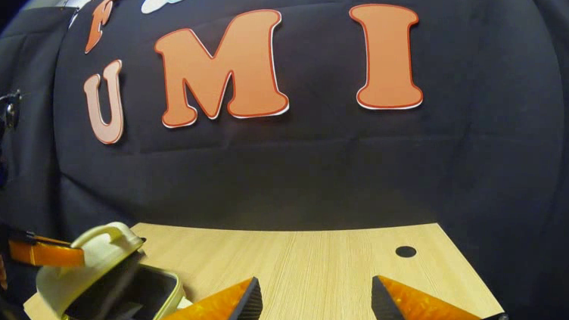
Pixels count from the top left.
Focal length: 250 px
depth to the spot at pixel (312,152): 22.5 inches
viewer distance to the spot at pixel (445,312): 2.9 inches
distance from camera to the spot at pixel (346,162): 22.2 inches
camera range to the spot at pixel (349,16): 17.5 inches
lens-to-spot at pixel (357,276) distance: 17.5 inches
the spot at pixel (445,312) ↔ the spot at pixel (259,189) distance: 22.9 inches
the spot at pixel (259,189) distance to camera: 25.2 inches
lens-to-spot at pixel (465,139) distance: 18.9 inches
